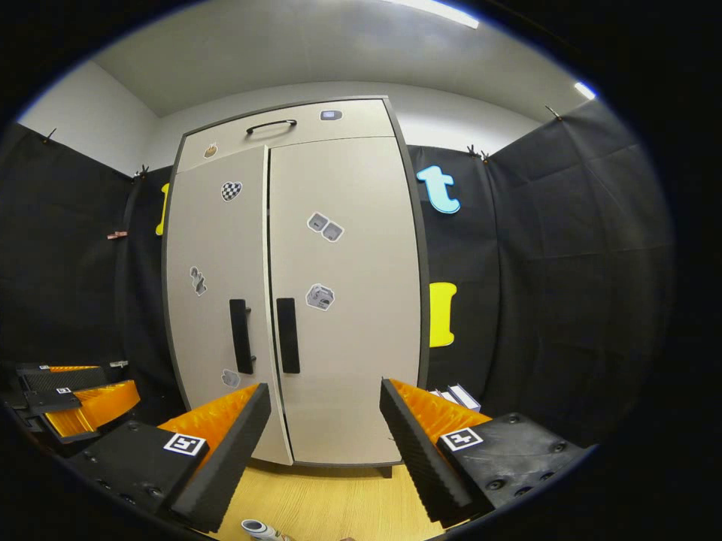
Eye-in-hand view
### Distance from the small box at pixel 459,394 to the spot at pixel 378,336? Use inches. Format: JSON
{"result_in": 16.4}

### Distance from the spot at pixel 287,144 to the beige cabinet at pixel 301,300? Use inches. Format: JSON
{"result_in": 13.8}

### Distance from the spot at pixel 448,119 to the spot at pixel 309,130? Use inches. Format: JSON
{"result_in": 52.3}

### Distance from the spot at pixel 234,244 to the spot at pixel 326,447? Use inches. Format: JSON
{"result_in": 18.8}

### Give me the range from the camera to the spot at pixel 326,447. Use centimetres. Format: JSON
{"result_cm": 36.6}

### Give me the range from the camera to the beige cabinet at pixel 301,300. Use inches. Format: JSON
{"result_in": 14.8}

